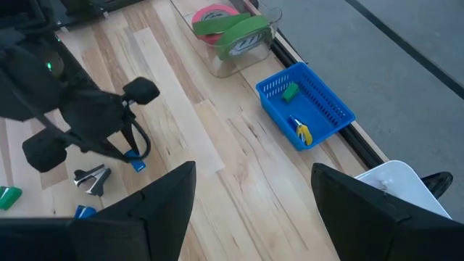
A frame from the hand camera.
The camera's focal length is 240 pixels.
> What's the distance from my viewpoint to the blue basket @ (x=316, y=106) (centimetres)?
47.3cm
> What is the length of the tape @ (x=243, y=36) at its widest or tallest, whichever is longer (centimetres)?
10.7cm
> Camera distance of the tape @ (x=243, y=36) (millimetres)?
430mm
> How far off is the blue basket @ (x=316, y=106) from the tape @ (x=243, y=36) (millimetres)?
197mm
